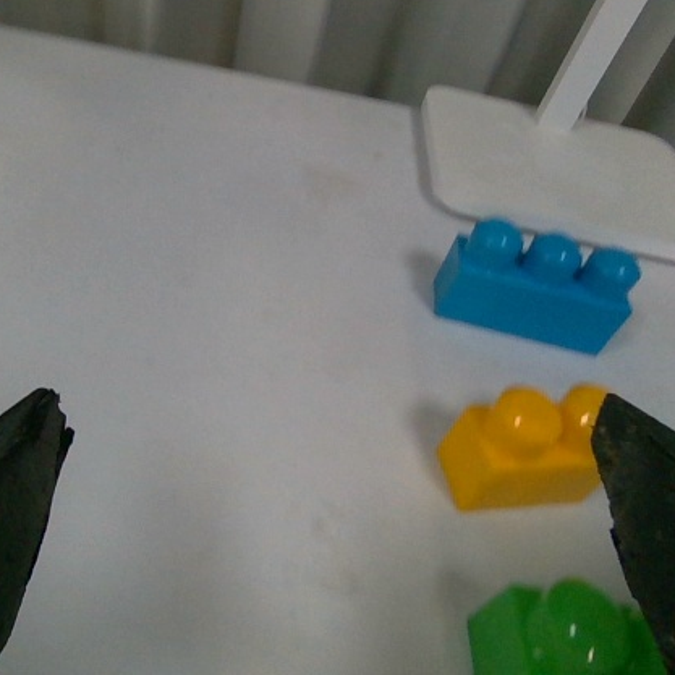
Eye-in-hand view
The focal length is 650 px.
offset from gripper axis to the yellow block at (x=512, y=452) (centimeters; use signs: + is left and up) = [-8.7, -11.0]
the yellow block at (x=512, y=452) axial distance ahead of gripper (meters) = 0.106
